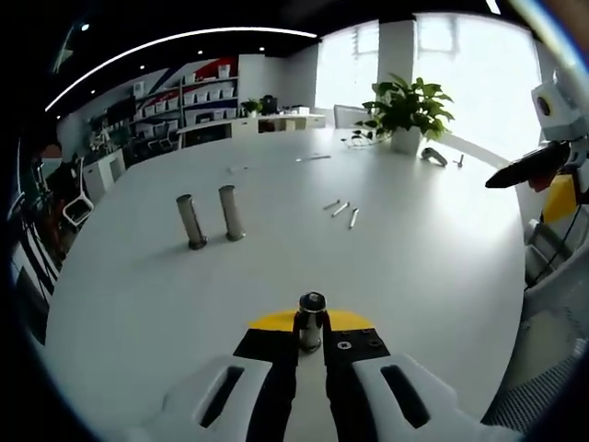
**Question:** Determine whether pixel column 329, row 87 or pixel column 257, row 372 is closer to the camera.
A: pixel column 257, row 372 B: pixel column 329, row 87
**Answer:** A

**Question:** Which sits further from the lens, pixel column 363, row 150 or pixel column 320, row 261?
A: pixel column 363, row 150 B: pixel column 320, row 261
**Answer:** A

**Question:** Depth to pixel column 304, row 95, please.
A: 75.2 inches B: 157.6 inches
**Answer:** B

**Question:** Estimate depth: pixel column 152, row 282.
A: 1.0 inches B: 3.4 inches C: 6.3 inches D: 1.9 inches
**Answer:** C

**Question:** Estimate the distance that separates pixel column 282, row 296 and pixel column 363, row 150.
A: 15.5 inches B: 25.5 inches
**Answer:** B

**Question:** Compute the depth of pixel column 282, row 296 in camera coordinates.
A: 2.2 inches B: 3.8 inches C: 6.6 inches
**Answer:** C

**Question:** I'm wondering how far pixel column 320, row 261 is from pixel column 304, row 95.
A: 196.0 inches B: 91.7 inches
**Answer:** A

